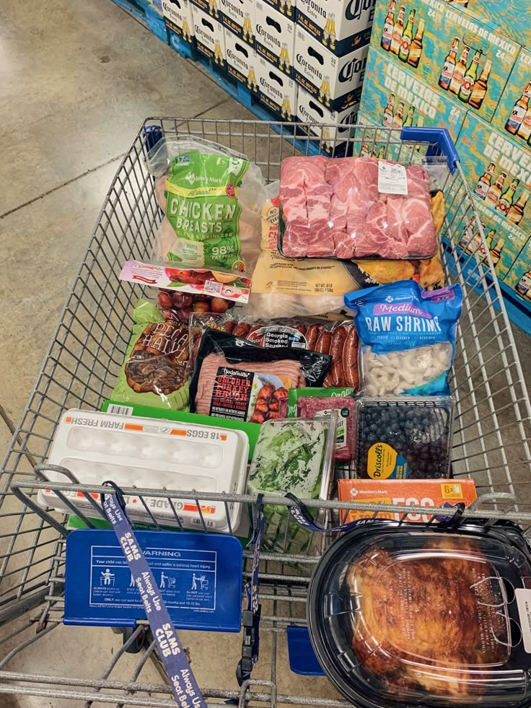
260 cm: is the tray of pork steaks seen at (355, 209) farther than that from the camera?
No.

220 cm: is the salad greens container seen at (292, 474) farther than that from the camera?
No.

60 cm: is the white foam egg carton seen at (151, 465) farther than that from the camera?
Yes.

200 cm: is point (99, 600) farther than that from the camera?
No.

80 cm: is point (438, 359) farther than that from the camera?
Yes.

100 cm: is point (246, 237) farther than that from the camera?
Yes.

